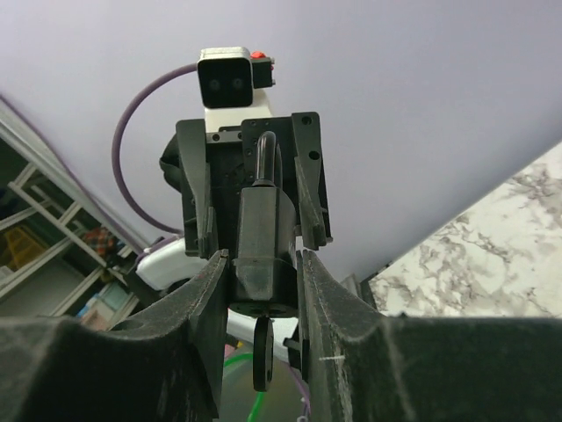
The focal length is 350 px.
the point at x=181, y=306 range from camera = 0.088 m
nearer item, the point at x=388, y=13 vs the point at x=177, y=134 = the point at x=177, y=134
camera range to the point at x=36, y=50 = 0.642 m
